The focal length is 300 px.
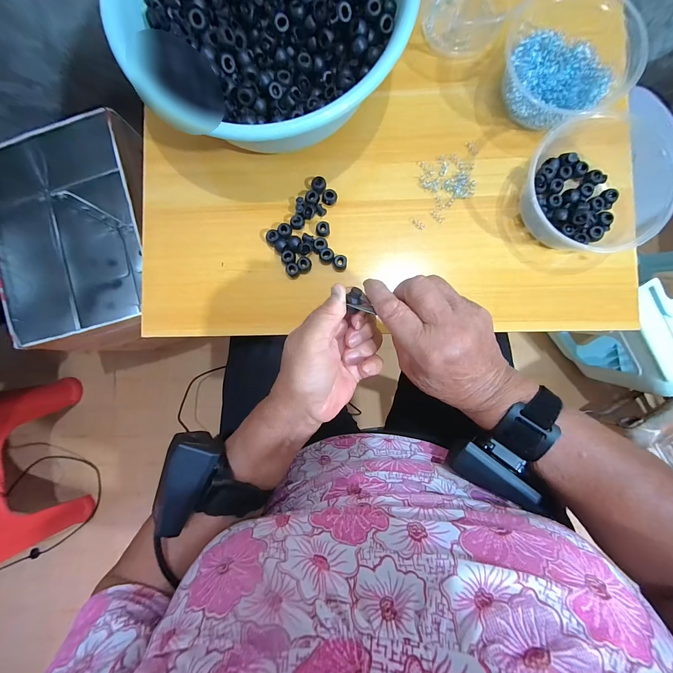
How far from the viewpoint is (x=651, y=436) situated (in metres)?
0.605

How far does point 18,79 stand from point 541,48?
3.383ft

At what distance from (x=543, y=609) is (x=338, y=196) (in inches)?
15.35

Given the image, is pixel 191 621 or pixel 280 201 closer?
pixel 191 621

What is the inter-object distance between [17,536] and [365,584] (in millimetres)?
964

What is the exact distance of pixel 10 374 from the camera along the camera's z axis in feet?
3.174

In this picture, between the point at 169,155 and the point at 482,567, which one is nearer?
the point at 482,567

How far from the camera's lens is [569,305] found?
35.3 centimetres

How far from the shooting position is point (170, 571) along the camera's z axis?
0.760 feet

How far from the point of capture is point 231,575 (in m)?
0.178

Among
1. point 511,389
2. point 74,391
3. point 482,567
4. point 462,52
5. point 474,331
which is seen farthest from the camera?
point 74,391

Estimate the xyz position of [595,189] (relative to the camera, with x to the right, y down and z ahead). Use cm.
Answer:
(30.0, -17.0, 34.4)

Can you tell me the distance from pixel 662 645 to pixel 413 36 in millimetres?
566

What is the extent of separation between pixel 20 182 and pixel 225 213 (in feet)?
2.036

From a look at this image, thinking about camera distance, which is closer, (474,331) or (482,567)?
(482,567)

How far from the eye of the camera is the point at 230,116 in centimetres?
30.0

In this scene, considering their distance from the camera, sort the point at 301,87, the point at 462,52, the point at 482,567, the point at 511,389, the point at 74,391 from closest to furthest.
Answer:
the point at 482,567 < the point at 511,389 < the point at 301,87 < the point at 462,52 < the point at 74,391

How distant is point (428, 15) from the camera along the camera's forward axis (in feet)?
1.172

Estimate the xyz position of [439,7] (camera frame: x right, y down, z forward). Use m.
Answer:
(0.124, -0.394, 0.356)

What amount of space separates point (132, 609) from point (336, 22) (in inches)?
20.95

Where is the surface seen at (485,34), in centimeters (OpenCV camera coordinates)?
(17.9, -36.4, 35.8)

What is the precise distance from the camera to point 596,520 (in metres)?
0.223

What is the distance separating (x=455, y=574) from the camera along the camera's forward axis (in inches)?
6.35
